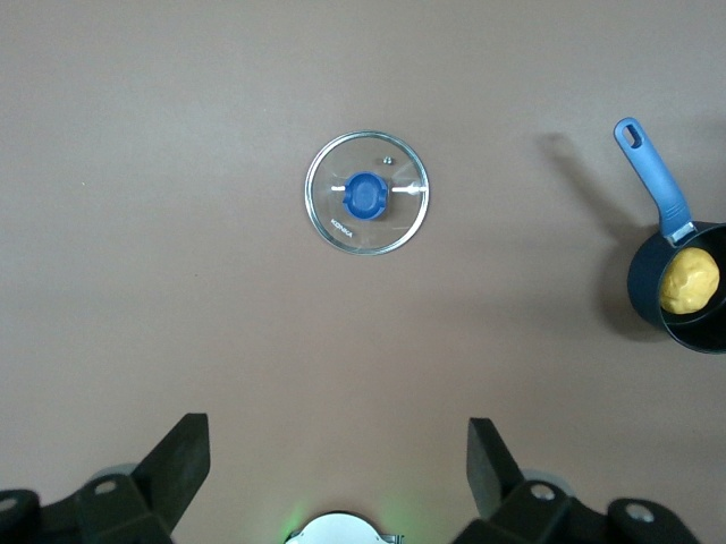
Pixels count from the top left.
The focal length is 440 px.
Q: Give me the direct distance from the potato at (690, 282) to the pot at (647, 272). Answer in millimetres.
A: ~51 mm
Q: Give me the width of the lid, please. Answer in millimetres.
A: 171 mm
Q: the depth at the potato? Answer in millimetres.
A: The depth is 561 mm.
